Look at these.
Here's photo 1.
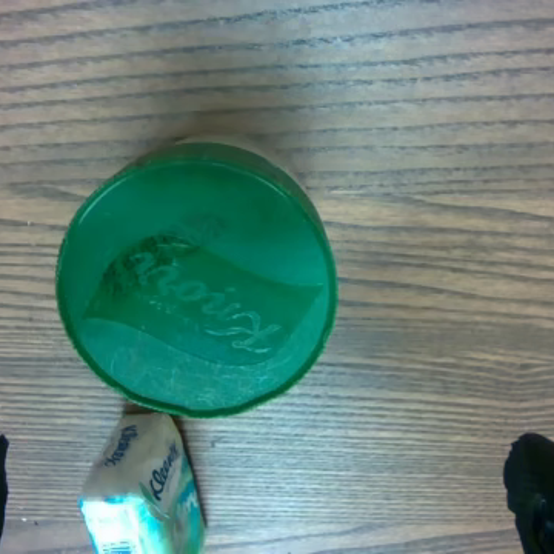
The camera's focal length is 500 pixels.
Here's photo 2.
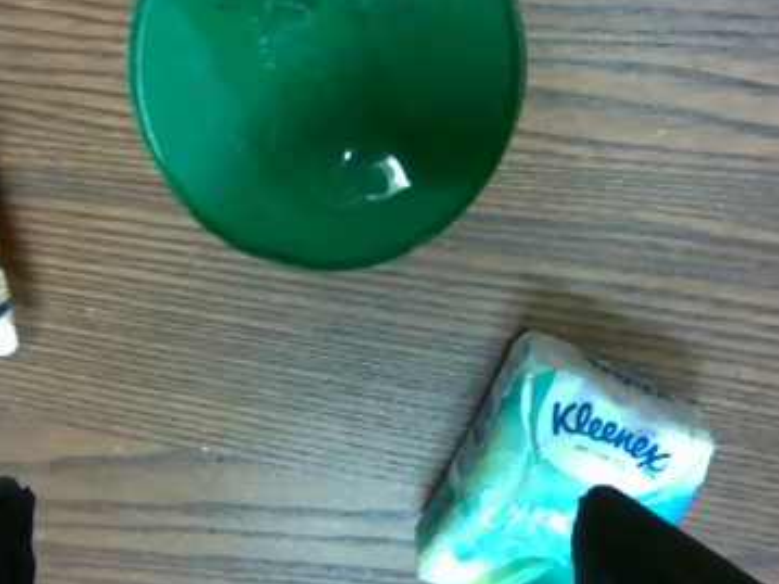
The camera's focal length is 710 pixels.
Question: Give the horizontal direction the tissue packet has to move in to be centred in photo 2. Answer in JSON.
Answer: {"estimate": "left"}

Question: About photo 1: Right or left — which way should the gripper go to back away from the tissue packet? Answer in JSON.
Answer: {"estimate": "right"}

